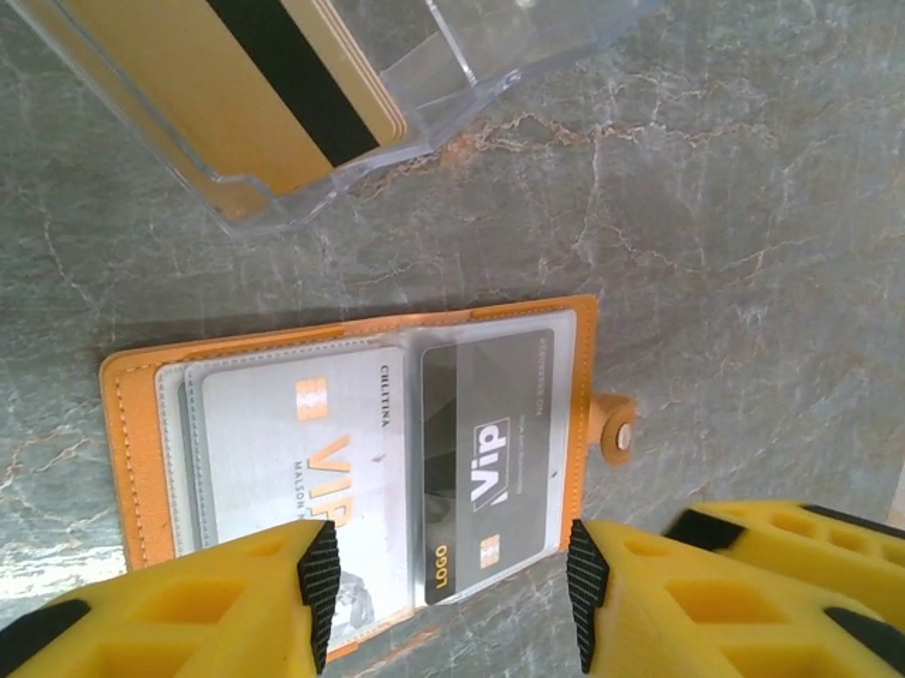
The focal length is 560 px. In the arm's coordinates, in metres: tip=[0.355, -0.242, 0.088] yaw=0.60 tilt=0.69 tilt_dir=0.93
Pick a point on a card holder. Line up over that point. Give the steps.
Card holder: at (269, 389)
Going straight down, the gripper lands at: (300, 428)
Gap right in the picture ≈ -0.007 m
Gap up in the picture ≈ 0.012 m
Picture right, in the arm's axes = (cos(yaw), sin(yaw)) = (cos(0.60), sin(0.60)) = (0.825, 0.565)
Picture up, in the arm's axes = (-sin(yaw), cos(yaw)) = (-0.565, 0.825)
Move = gap right · picture right + gap up · picture up = -0.007 · (0.825, 0.565) + 0.012 · (-0.565, 0.825) = (-0.013, 0.006) m
Goal = tip + move = (0.355, -0.242) + (-0.013, 0.006) = (0.342, -0.236) m
Distance to move = √((-0.013)² + 0.006²) = 0.014 m
Already lined up (within 0.02 m)? 0.014 < 0.02, so yes
